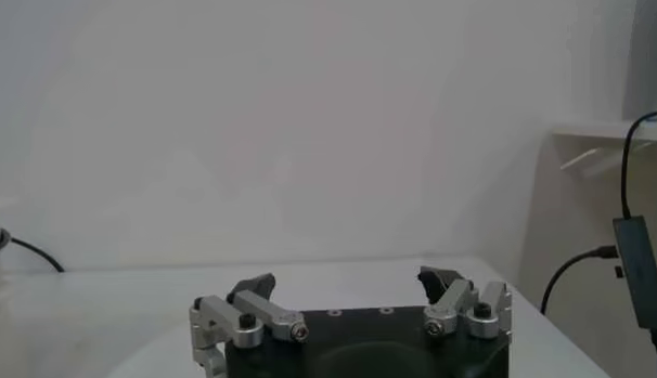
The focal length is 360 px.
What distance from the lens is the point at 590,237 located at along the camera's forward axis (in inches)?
24.27

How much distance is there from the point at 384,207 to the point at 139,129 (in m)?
0.411

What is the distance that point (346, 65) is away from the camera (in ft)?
1.799

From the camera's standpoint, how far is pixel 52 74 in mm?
539

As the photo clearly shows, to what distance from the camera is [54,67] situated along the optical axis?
53.7 centimetres

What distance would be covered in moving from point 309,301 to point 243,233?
18.8cm

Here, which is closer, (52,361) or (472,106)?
(52,361)

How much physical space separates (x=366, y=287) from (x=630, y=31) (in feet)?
1.839

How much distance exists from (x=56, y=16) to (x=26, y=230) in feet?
1.127

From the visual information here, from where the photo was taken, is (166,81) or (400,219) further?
(400,219)

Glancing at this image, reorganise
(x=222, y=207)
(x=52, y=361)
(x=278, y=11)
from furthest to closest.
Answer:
(x=222, y=207)
(x=278, y=11)
(x=52, y=361)

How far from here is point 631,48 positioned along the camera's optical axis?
1.815ft

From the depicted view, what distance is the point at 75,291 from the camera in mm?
544

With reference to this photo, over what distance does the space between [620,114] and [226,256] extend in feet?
2.271

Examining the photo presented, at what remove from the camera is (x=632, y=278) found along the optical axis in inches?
15.64

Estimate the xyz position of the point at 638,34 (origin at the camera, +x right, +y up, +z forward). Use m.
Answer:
(0.476, 0.238, 0.549)

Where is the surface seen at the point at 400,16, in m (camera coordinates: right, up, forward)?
(0.107, 0.256, 0.534)

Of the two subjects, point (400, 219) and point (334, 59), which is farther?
point (400, 219)

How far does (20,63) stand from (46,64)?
3.7cm

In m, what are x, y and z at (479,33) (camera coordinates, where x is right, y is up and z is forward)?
(0.229, 0.236, 0.542)

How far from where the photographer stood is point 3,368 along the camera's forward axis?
288mm

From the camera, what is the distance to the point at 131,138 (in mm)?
565

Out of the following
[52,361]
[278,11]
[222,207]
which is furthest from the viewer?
[222,207]
